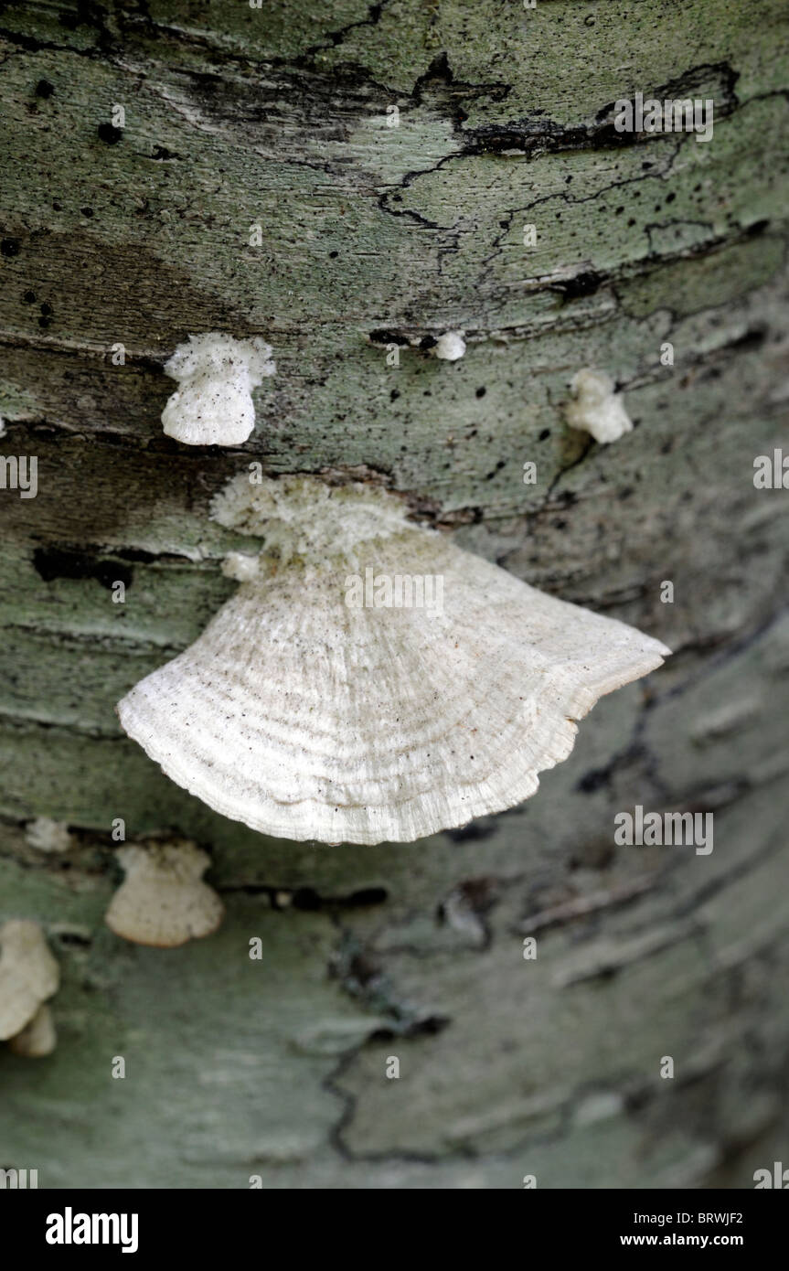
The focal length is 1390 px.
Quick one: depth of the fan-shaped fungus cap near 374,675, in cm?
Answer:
14.8 cm.
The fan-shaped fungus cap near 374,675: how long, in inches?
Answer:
2.3 in.
